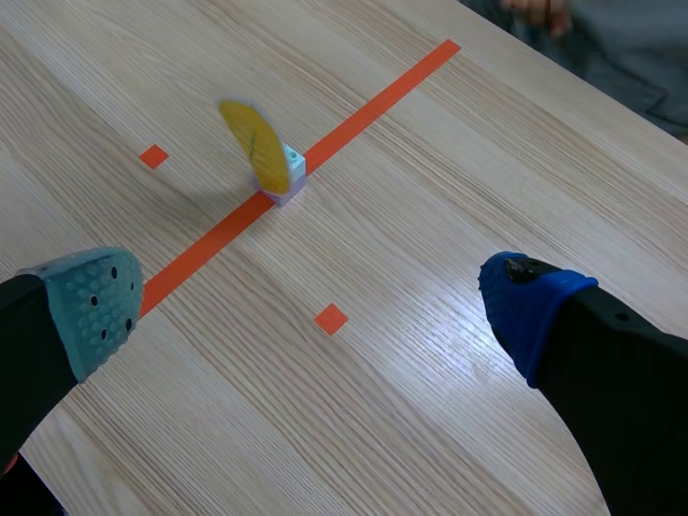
Say whether the surface at column 481, row 404 sits closer to the lens than the surface at column 148, row 34 does.
yes
20 inches: is the leaf card at column 257, row 146 farther than that from the camera?
no
Tell me the distance from the camera to the surface at column 611, row 255. Use inches. Just the number.
14.9
Is the surface at column 42, row 200 nearer than 6.6 inches to the camera or not?
no
Does the camera see the surface at column 228, row 367 at a greater distance than the surface at column 69, row 298?
yes
Please tell me the depth of the surface at column 498, row 143 as seen from the camera. Use inches. Just the number.
16.5
